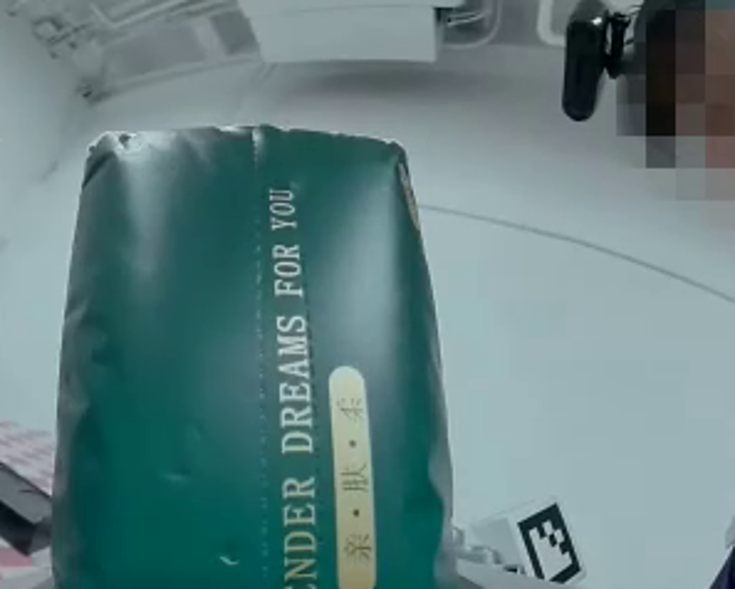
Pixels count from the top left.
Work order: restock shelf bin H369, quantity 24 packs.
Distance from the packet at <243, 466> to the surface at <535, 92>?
2.06 meters.
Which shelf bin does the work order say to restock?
Bin H369
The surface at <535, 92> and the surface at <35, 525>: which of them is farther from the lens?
The surface at <535, 92>.
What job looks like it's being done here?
It looks like a packaged item is being picked up or moved, though the exact task isn't clear.
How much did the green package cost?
The photo doesn't show a price, so I can't tell.
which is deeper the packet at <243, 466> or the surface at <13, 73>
The surface at <13, 73>.
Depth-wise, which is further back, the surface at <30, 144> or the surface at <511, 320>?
The surface at <30, 144>.
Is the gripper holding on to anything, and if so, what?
A green plastic-wrapped package with printed lettering fills the view right in front of the camera, but no jaws are clearly seen gripping it.
